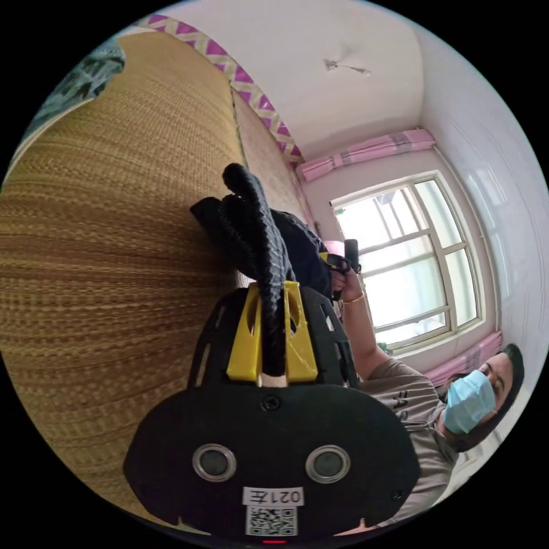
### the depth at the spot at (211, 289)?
It's 20.0cm away.

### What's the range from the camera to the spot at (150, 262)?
Estimated at 13.6cm.

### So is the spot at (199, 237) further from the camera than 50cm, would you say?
no

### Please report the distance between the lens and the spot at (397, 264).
That's 154.0cm.

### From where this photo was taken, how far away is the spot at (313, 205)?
I'd estimate 178.9cm.

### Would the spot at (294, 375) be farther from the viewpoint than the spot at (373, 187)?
no

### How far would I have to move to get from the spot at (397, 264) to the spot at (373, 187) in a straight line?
approx 94.3cm

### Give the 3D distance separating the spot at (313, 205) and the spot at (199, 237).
They're about 186.0cm apart.

